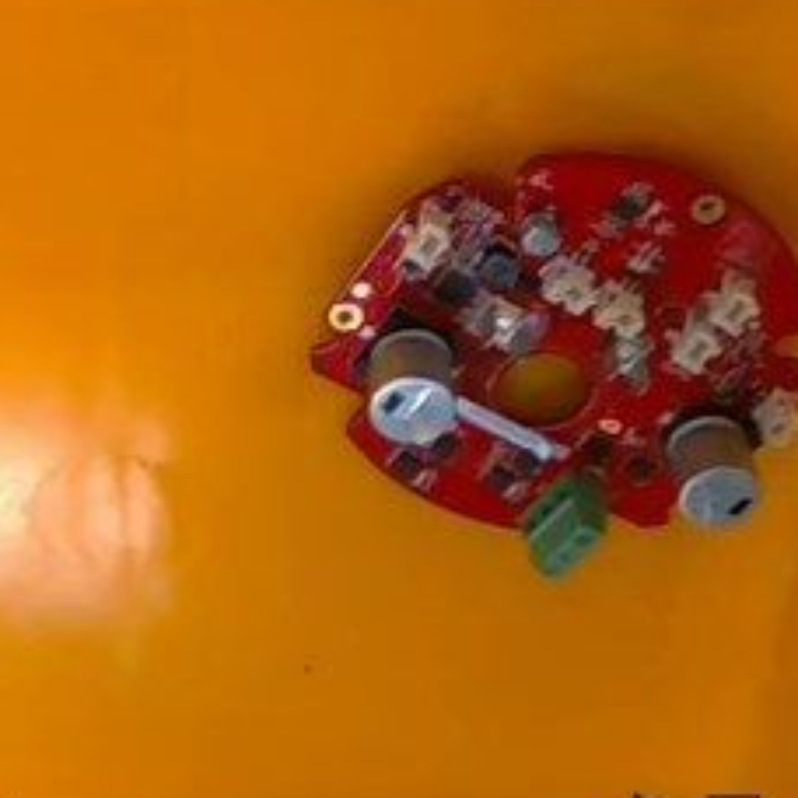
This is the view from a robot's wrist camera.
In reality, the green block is 0.019 metres wide.
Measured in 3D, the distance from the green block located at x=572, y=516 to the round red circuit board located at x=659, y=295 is 0.049 metres.
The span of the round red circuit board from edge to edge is 0.088 metres.
